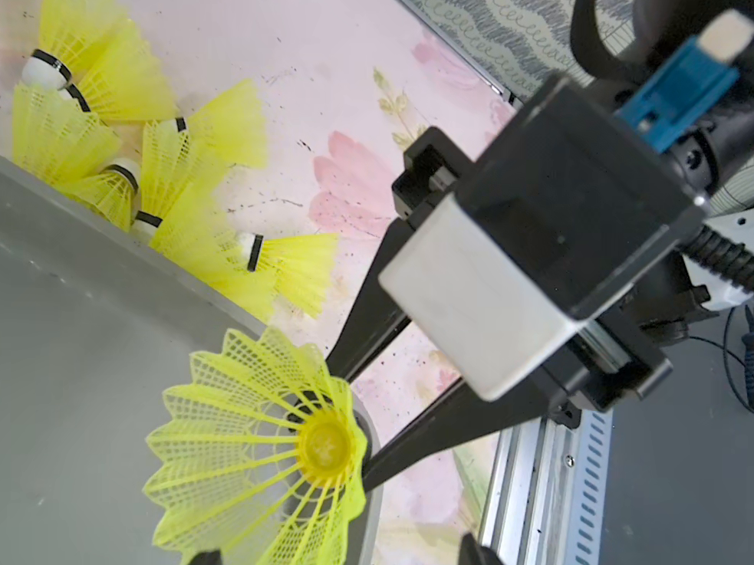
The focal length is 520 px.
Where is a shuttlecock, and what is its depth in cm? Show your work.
Location: (255, 484)
Edges: (150, 434), (360, 512)
Apparent size = √((360 − 150)² + (512 − 434)²) = 224 px
Real size ≈ 6.4 cm
Distance from the camera = focal length × real size ÷ apparent size = 520 × 6.4 ÷ 224 = 14.9 cm
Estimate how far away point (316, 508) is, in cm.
14.7
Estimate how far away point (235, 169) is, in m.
0.417
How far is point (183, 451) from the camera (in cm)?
14.6
